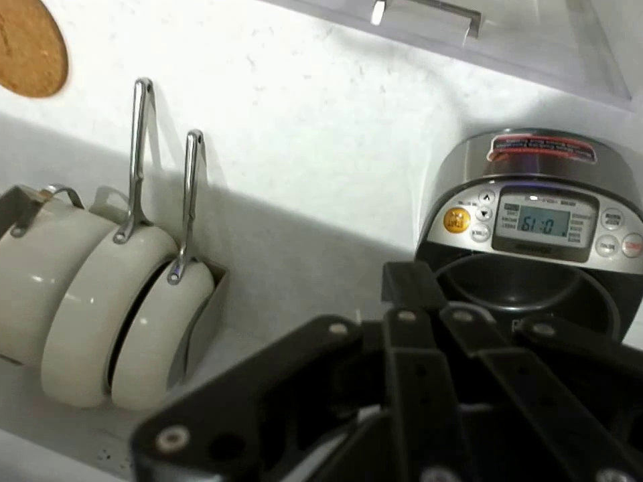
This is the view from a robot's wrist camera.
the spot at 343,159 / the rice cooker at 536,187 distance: 27 centimeters
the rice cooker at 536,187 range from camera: 46 centimeters
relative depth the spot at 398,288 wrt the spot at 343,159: -52 centimeters
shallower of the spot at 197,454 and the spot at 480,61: the spot at 197,454
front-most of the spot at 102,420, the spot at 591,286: the spot at 591,286
